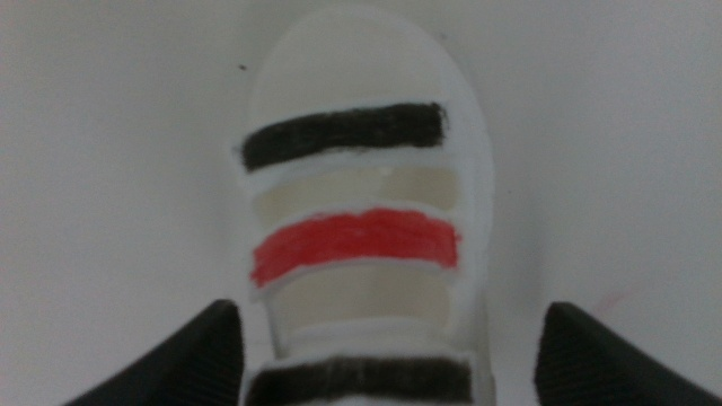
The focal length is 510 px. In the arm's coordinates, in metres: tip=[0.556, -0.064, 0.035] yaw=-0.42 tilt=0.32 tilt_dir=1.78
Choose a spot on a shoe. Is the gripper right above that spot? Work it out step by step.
Shoe: at (360, 214)
Spot straight below the gripper: (394, 320)
Offset right in the picture: about -0.001 m
Offset up in the picture: about 0.032 m
Picture right, in the arm's axes = (cos(yaw), sin(yaw)) = (cos(-0.42), sin(-0.42)) = (0.913, -0.408)
Picture up, in the arm's axes = (-sin(yaw), cos(yaw)) = (0.408, 0.913)
Move = offset right * picture right + offset up * picture up = -0.001 * (0.913, -0.408) + 0.032 * (0.408, 0.913) = (0.012, 0.030) m
Goal = tip + move = (0.556, -0.064) + (0.012, 0.030) = (0.568, -0.034) m
Distance to move = sqrt(0.012^2 + 0.030^2) = 0.032 m
Lined up (within 0.02 m)? 0.032 >= 0.02, so no
